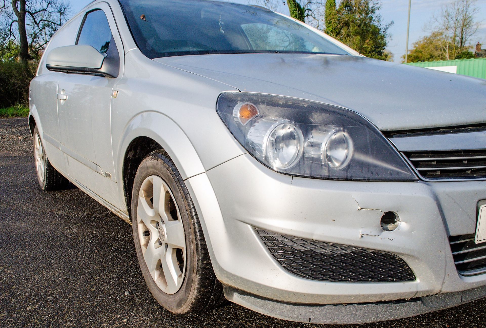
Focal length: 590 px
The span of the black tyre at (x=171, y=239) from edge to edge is 0.24 meters.
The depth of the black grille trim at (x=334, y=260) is 1.71 meters.
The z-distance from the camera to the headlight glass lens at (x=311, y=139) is 1.72 meters.
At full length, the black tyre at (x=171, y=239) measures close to 0.56 meters.
